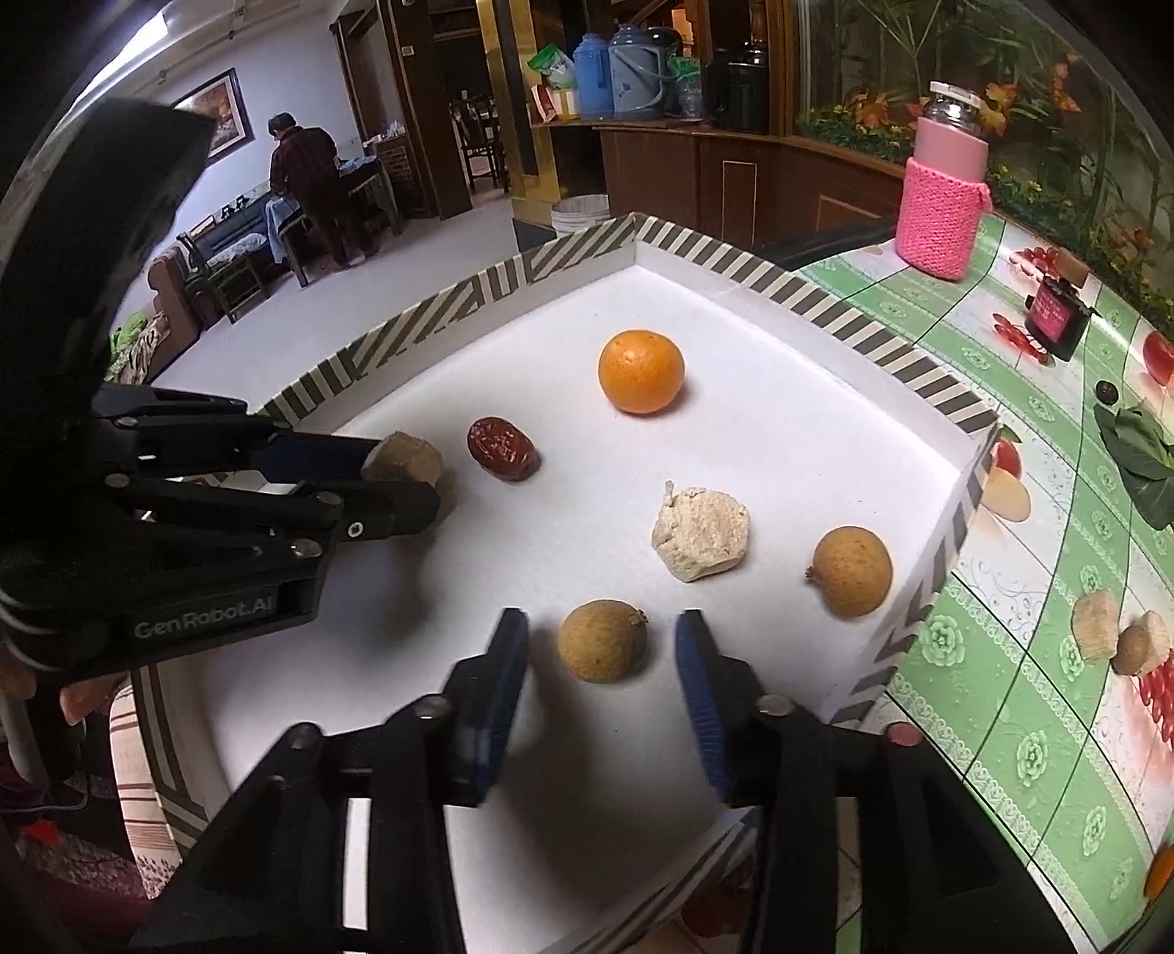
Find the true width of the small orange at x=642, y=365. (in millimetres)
33

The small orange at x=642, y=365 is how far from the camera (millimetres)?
163

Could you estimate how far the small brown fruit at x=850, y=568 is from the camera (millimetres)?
117

